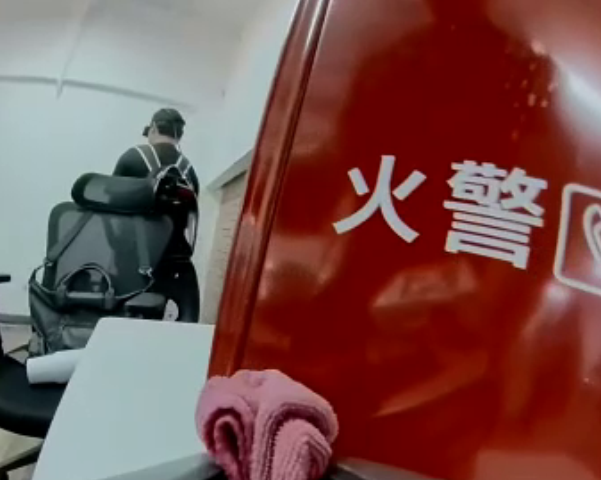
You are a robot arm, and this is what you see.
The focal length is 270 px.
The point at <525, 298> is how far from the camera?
about 78 mm
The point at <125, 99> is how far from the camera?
about 2099 mm
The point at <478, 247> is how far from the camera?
about 90 mm
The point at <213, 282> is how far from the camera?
about 2123 mm
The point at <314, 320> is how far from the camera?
about 113 mm
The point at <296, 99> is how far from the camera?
about 145 mm
